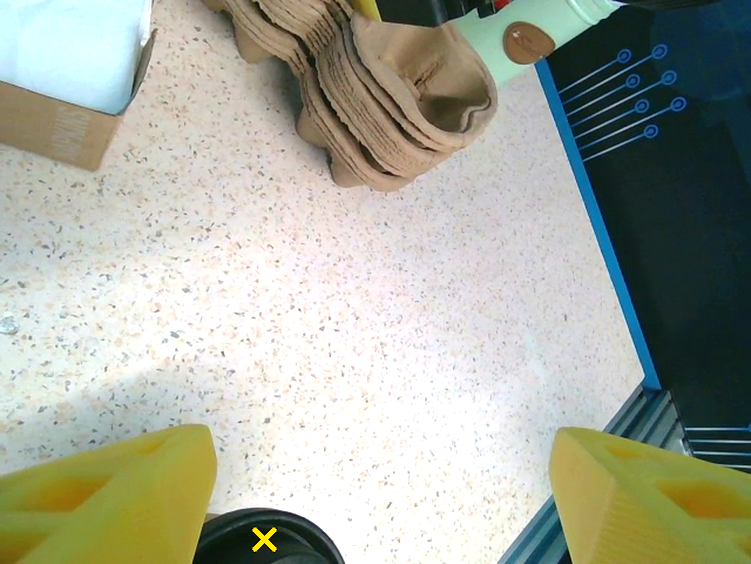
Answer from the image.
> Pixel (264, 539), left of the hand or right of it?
left
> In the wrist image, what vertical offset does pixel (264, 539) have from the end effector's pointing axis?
down by 8.0 cm
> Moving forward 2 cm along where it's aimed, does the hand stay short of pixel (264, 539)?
yes
